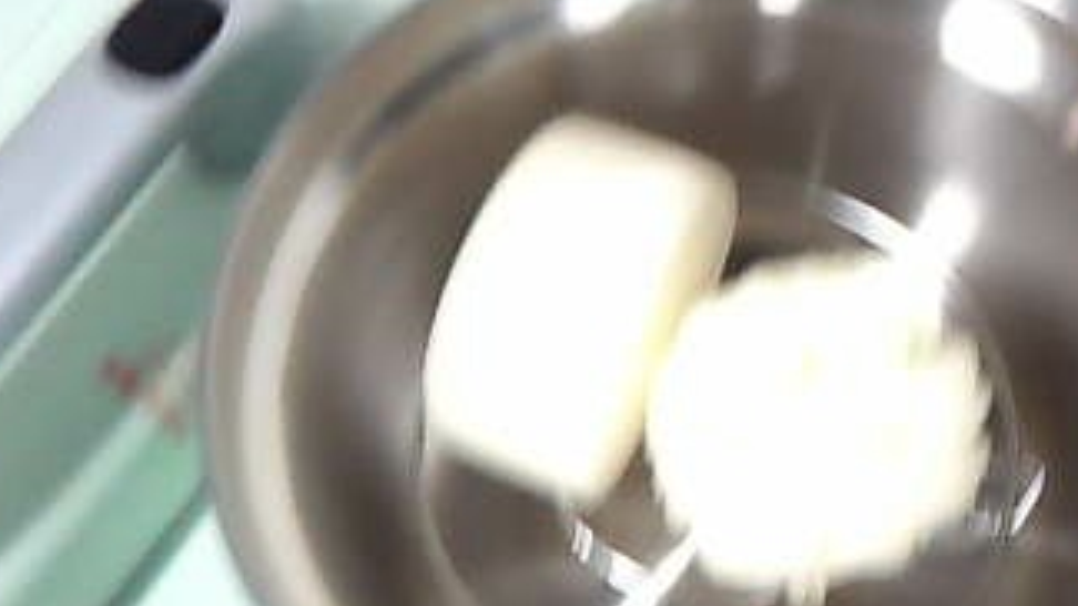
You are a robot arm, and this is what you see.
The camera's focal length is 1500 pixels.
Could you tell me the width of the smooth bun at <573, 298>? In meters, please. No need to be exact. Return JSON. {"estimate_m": 0.04}
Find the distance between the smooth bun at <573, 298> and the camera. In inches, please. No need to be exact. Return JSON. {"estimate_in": 9}
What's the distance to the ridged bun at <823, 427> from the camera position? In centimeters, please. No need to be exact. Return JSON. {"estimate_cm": 23}
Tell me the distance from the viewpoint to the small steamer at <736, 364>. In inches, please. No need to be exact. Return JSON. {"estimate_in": 9}
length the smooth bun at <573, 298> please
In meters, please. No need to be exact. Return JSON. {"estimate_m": 0.06}
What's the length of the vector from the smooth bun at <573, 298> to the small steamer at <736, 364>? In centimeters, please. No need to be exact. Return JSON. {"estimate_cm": 3}
